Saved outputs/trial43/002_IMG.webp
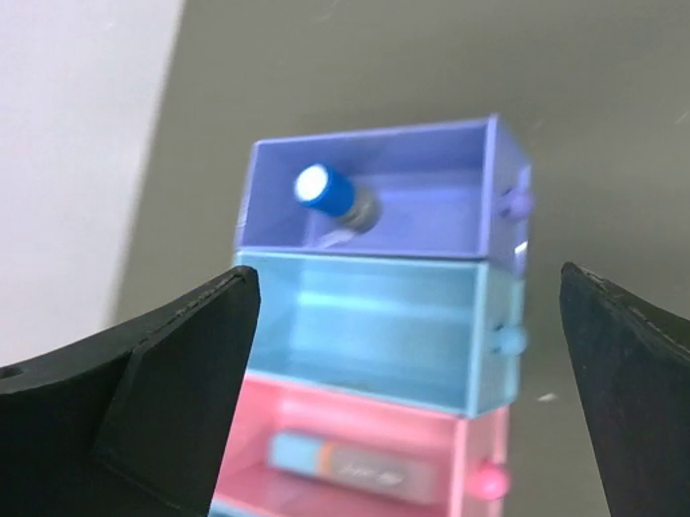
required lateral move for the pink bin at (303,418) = Left
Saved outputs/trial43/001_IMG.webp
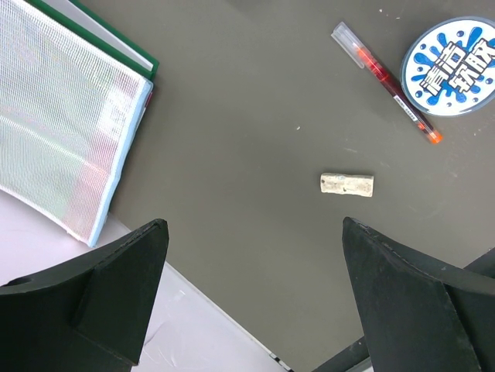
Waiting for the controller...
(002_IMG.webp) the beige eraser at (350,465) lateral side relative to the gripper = Left
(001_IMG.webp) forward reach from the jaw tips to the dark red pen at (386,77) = 17.4 centimetres
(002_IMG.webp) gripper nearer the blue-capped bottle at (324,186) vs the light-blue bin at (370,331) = The blue-capped bottle
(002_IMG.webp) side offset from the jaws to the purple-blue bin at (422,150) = Right by 0.9 centimetres
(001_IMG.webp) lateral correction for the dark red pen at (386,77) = Right by 12.1 centimetres
